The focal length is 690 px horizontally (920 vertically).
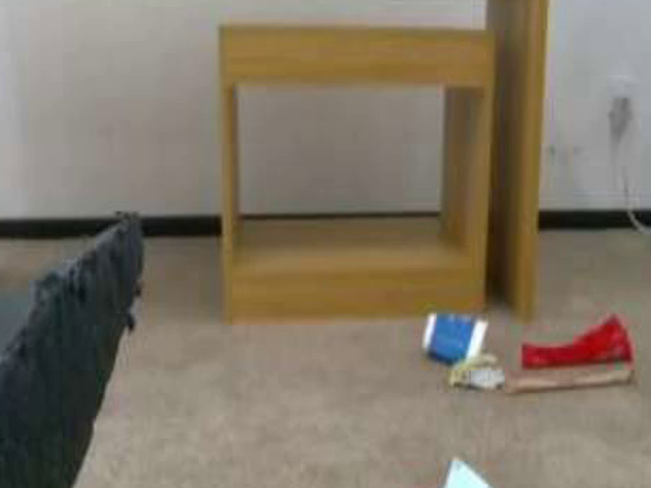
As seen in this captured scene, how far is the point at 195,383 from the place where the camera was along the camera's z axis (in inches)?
48.22

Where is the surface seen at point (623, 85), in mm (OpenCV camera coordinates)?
(919, -366, 2012)

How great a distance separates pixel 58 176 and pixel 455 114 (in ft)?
3.717

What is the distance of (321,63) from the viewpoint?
54.36 inches

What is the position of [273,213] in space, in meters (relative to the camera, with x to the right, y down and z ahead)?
(-0.154, -0.067, 2.003)

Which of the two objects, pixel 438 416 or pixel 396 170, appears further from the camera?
pixel 396 170

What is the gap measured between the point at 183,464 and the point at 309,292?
1.665 feet

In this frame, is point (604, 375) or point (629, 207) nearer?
point (604, 375)

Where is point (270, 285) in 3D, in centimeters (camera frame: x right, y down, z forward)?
(-11.7, 6.7, 144.4)

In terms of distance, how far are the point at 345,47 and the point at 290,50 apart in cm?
11.3

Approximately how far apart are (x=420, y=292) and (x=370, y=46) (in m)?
0.411

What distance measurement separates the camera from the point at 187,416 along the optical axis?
3.676 feet

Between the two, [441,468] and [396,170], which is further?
[396,170]

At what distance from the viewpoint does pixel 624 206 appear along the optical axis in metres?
2.067

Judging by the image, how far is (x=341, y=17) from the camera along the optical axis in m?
1.949

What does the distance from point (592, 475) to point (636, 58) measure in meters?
1.373

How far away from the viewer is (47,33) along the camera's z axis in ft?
6.259

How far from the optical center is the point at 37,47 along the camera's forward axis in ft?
6.272

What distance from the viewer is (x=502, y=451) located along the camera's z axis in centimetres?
101.3

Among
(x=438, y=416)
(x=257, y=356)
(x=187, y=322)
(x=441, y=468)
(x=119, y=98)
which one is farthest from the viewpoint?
(x=119, y=98)

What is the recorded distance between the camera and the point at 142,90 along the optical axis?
76.60 inches

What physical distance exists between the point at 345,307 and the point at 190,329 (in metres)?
0.327

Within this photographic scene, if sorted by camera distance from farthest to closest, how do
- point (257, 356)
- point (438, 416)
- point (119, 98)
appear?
point (119, 98) > point (257, 356) > point (438, 416)
